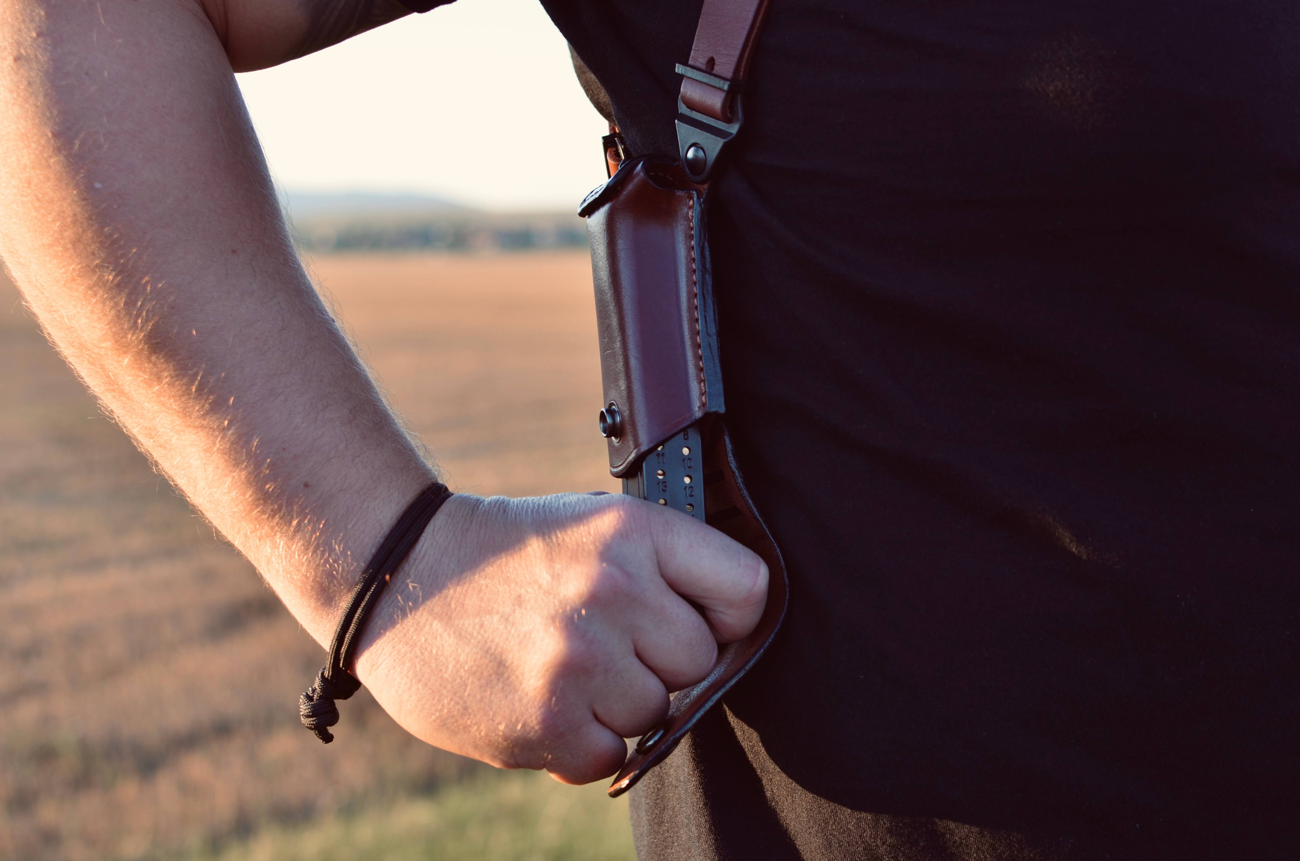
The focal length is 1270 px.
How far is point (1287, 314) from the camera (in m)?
0.35
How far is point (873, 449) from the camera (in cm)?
37.6
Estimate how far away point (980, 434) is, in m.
0.37
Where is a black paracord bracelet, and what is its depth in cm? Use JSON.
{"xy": [360, 610], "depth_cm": 38.1}
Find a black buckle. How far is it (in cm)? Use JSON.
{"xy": [703, 137], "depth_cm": 38.7}
